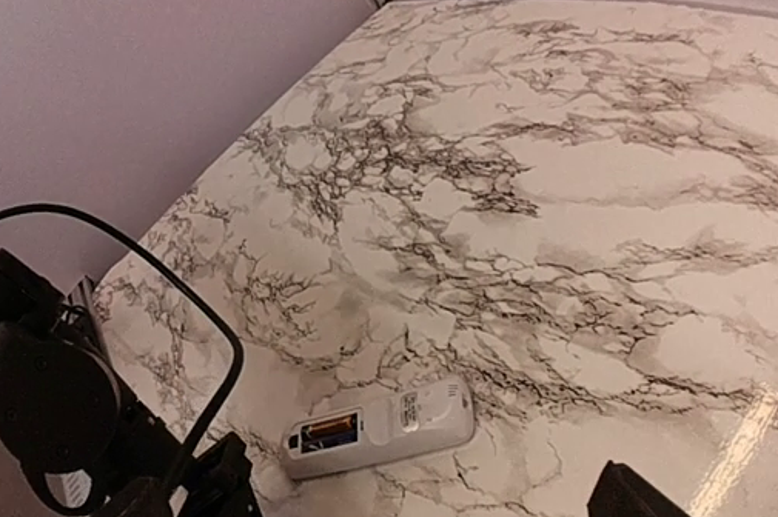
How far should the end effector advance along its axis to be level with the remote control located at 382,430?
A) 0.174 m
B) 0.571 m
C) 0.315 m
A

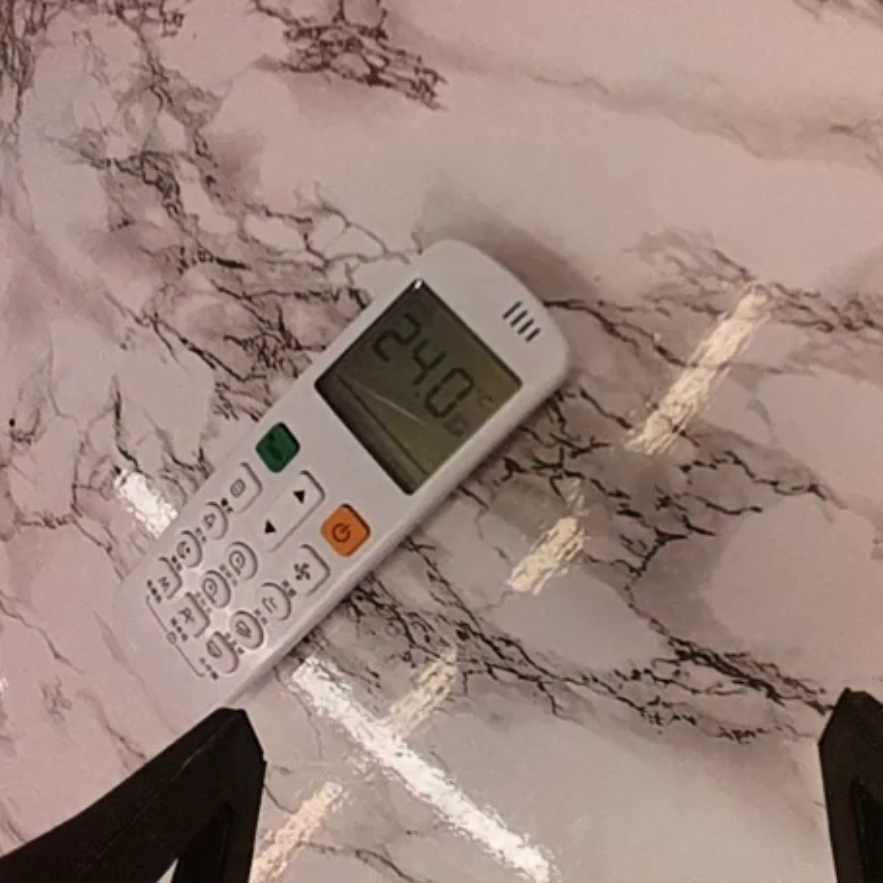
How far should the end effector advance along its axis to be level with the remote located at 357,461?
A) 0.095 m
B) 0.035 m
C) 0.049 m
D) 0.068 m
D

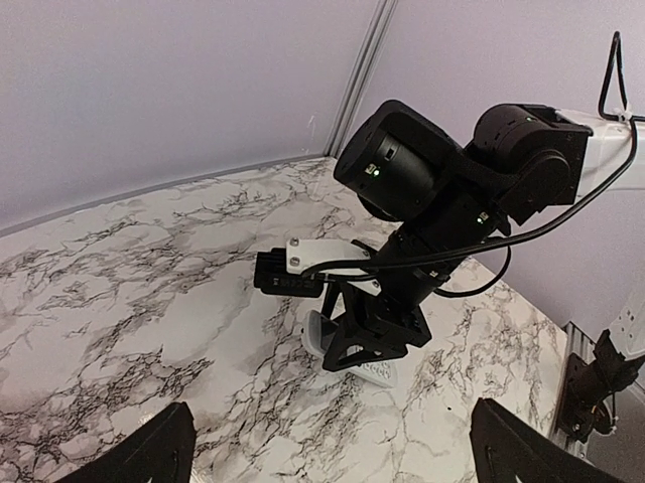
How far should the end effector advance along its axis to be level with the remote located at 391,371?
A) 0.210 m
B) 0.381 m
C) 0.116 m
A

